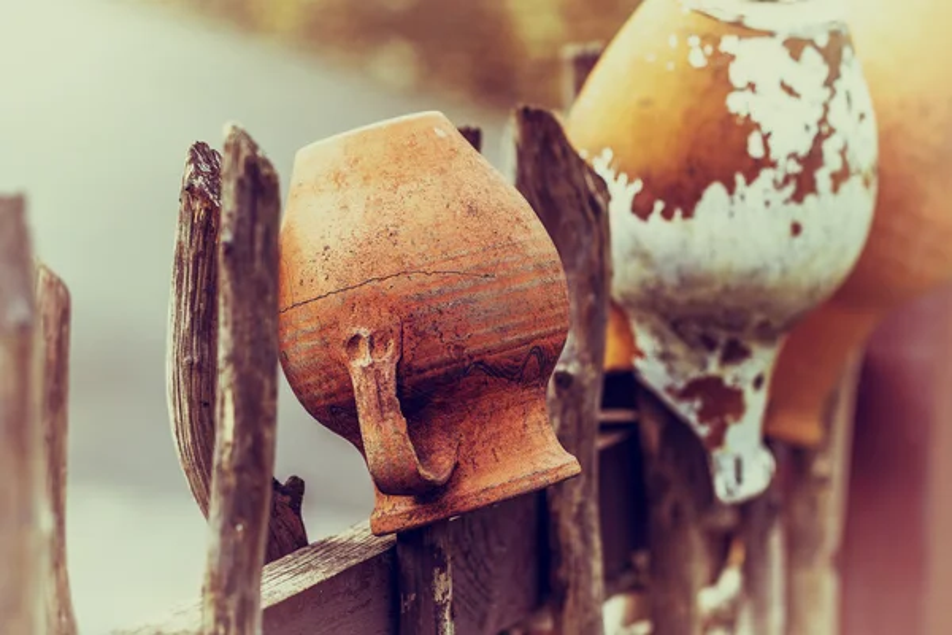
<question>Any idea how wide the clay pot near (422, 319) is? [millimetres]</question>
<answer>about 161 millimetres</answer>
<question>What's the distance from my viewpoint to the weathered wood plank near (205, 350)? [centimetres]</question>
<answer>about 116.1 centimetres</answer>
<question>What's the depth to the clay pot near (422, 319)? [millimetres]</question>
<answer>about 1121 millimetres</answer>
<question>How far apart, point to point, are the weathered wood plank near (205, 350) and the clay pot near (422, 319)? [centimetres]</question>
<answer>about 13.0 centimetres</answer>
